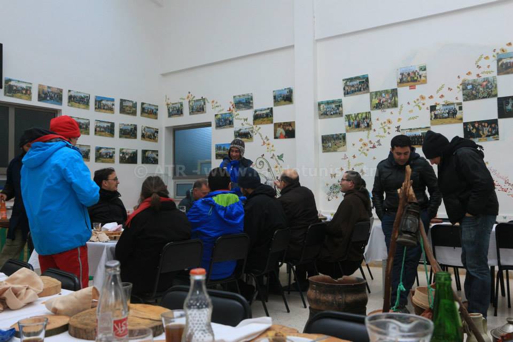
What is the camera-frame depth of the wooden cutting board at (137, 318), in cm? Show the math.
Opposite edges: (68, 325), (161, 319)
Physical span parallel to the image plane ≈ 26.8 cm
Apparent span = √((161 − 68)² + (325 − 319)²) = 93 px
Focal length ≈ 410 px
Depth = focal length × physical span ÷ apparent span = 410 × 26.8 ÷ 93 = 118.2 cm
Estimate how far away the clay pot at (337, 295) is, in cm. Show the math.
Opposite edges: (306, 295), (368, 295)
Physical span parallel to the image plane ≈ 34.2 cm
Apparent span = 368 − 306 = 62 px
Depth = focal length × physical span ÷ apparent span = 410 × 34.2 ÷ 62 = 226.2 cm
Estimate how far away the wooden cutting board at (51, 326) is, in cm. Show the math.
Opposite edges: (12, 325), (68, 325)
Physical span parallel to the image plane ≈ 16.4 cm
Apparent span = 68 − 12 = 56 px
Depth = focal length × physical span ÷ apparent span = 410 × 16.4 ÷ 56 = 120.1 cm
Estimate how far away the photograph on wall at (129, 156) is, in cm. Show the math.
Opposite edges: (119, 156), (137, 156)
Physical span parallel to the image plane ≈ 35.0 cm
Apparent span = 137 − 119 = 18 px
Depth = focal length × physical span ÷ apparent span = 410 × 35.0 ÷ 18 = 797.2 cm
